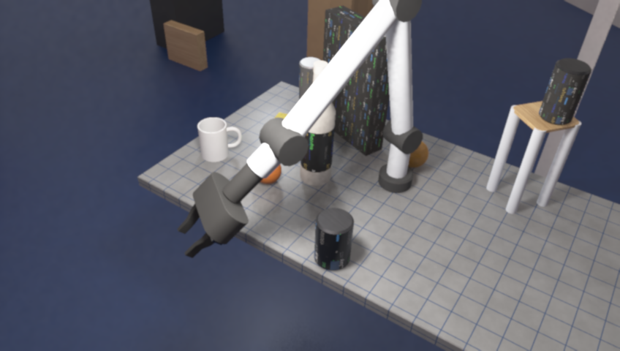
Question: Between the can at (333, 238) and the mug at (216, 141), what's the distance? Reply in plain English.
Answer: I get 0.45 metres.

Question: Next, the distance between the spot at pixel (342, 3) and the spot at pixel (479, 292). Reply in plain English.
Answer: Around 2.04 metres, point to point.

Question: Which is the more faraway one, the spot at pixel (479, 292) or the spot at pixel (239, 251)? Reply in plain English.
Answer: The spot at pixel (239, 251) is more distant.

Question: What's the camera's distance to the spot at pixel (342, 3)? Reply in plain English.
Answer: 2.74 metres, roughly.

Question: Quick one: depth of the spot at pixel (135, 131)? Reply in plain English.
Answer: It's about 2.69 metres away.

